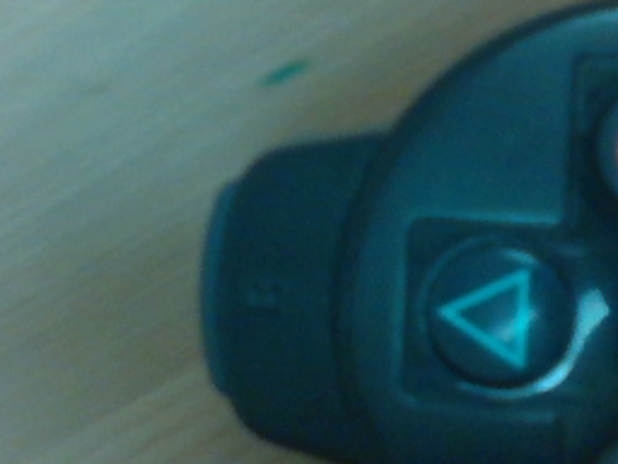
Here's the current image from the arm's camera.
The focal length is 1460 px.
1. Check whether point (522, 448) lies at a greater depth than point (428, 8). Yes or no?
no
2. Can you tell how far point (479, 225) is from the camera? Round it.
That's 11 cm.
3. How far apart are point (457, 315) and point (522, 448) in real space, point to point? Round it.
Approximately 1 cm.
4. Estimate depth: point (457, 315). Round it.
I'd estimate 11 cm.
5. camera to point (503, 431) distance pls
Round it.
That's 11 cm.
